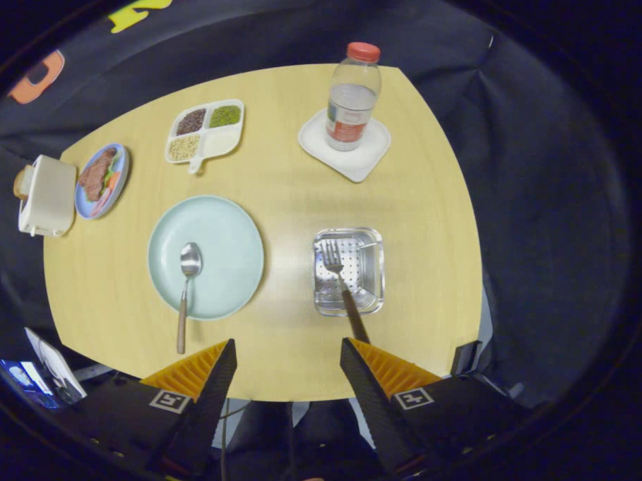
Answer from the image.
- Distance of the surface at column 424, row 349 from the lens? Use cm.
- ~30.9 centimeters
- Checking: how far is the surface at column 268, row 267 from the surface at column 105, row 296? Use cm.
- ~39.0 centimeters
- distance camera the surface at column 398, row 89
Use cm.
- ~38.4 centimeters
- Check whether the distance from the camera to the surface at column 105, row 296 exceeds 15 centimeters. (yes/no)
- yes
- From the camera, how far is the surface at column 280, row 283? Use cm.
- ~32.2 centimeters
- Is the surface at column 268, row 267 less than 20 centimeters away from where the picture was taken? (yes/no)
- no
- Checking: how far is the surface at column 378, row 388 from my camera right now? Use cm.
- ~7.8 centimeters
